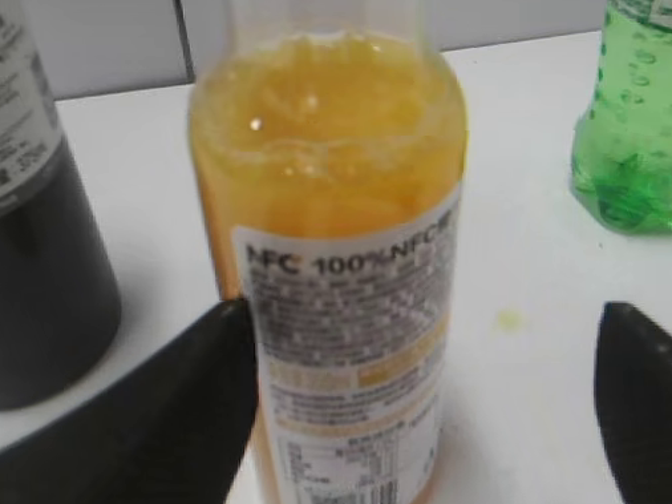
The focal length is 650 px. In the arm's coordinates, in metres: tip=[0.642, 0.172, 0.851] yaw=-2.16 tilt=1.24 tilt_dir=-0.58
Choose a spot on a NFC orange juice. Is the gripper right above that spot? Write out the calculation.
NFC orange juice: pixel (332, 274)
Spot straight below the gripper: (424, 425)
Error right in the picture ≈ -0.015 m
Error up in the picture ≈ 0.001 m
Picture right, in the arm's axes = (cos(yaw), sin(yaw)) = (cos(-2.16), sin(-2.16)) = (-0.556, -0.831)
Picture up, in the arm's axes = (-sin(yaw), cos(yaw)) = (0.831, -0.556)
Move = error right · picture right + error up · picture up = -0.015 · (-0.556, -0.831) + 0.001 · (0.831, -0.556) = (0.009, 0.012) m
Goal = tip + move = (0.642, 0.172) + (0.009, 0.012) = (0.651, 0.184) m
Length of the move = √(0.009² + 0.012²) = 0.015 m
Lined up (within 0.02 m)? 0.015 < 0.02, so yes
